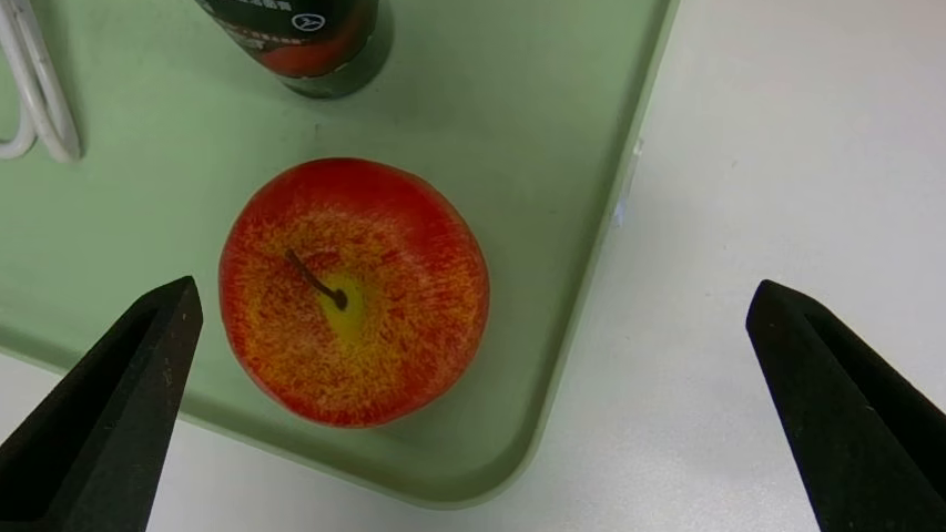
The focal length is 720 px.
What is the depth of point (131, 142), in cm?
27.6
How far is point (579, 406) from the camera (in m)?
0.25
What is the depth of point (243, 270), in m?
0.19
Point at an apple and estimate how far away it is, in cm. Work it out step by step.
Location: (352, 255)
Edges: (220, 293), (488, 293)
Span in the image = 488 - 220 = 268 px
Physical span ≈ 7.4 cm
Depth = focal length × physical span / span in the image = 720 × 7.4 / 268 = 19.9 cm
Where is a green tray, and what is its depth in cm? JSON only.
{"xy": [36, 241], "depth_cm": 28.5}
